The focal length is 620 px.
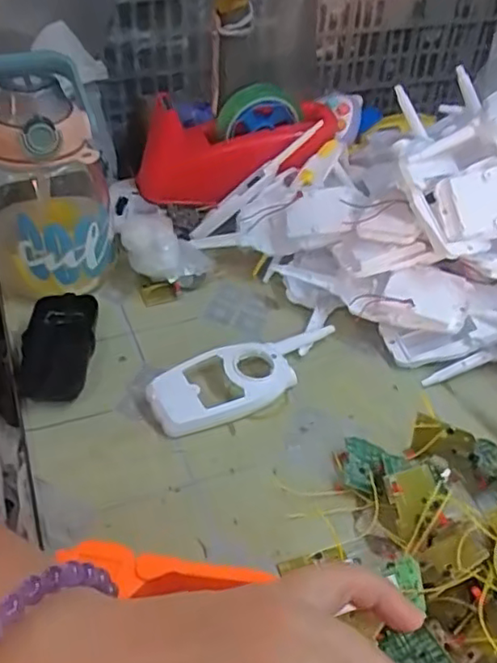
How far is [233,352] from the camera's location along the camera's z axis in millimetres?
477

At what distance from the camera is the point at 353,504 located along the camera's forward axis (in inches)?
15.93

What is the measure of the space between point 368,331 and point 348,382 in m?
0.06

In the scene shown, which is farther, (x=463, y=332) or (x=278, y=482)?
(x=463, y=332)

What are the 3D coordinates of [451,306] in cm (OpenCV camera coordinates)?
(16.2, -2.0, 49.7)

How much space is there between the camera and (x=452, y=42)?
136.4 centimetres

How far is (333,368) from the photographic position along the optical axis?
50.5cm

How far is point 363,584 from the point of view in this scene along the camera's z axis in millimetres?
222

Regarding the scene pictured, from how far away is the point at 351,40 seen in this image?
1.25 metres

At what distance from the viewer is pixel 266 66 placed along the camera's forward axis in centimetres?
114.7

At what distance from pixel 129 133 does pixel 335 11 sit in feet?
1.53

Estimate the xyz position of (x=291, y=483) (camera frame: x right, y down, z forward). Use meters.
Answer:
(0.029, 0.102, 0.418)

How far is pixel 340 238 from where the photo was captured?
542 mm

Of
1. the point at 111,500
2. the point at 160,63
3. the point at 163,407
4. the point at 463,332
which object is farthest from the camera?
the point at 160,63

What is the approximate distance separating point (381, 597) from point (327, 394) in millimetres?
264

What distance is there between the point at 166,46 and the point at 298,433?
794 mm

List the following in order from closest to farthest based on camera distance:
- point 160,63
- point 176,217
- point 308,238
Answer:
point 308,238
point 176,217
point 160,63

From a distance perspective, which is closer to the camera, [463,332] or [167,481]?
[167,481]

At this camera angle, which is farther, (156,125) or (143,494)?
(156,125)

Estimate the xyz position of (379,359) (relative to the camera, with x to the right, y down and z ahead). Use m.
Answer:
(0.108, 0.023, 0.516)

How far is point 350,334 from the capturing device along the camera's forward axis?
530mm

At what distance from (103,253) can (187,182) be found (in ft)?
0.46

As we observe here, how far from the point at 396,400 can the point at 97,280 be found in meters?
0.28
